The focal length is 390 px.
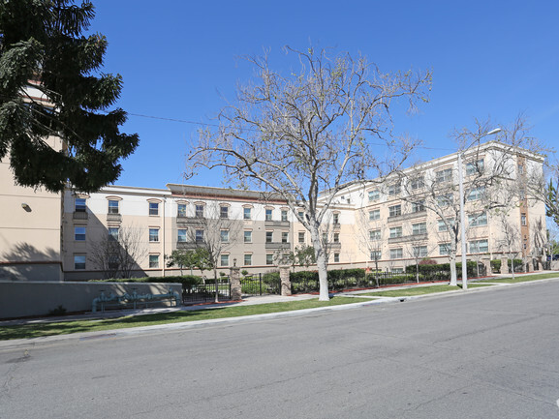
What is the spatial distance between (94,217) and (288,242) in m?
23.5

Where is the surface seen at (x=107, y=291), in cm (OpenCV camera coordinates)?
(-790, 377, 1765)

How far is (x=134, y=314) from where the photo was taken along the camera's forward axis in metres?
15.5

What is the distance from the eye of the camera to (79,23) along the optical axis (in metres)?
11.5

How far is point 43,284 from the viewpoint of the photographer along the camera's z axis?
16171 mm

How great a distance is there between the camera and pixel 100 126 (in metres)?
11.7

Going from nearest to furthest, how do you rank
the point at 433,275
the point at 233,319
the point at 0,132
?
1. the point at 0,132
2. the point at 233,319
3. the point at 433,275

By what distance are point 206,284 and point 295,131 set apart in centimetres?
989

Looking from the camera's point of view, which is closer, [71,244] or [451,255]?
[451,255]

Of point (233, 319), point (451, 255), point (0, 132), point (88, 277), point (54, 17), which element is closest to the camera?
point (0, 132)

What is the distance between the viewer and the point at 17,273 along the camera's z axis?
61.1 feet

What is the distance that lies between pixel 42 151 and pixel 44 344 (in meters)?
5.29

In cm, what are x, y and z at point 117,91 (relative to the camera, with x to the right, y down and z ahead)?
(-472, -344, 1124)

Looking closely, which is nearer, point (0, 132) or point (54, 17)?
point (0, 132)

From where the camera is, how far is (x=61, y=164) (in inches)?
425

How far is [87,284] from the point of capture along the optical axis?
56.2ft

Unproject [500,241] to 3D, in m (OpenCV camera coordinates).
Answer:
(23.42, 3.40, 42.13)

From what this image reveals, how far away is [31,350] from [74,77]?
7450 millimetres

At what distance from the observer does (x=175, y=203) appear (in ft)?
144

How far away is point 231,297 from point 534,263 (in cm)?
3965

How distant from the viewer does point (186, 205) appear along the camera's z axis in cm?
4347

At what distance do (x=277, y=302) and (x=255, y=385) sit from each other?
1327cm

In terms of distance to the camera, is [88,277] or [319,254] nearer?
[319,254]
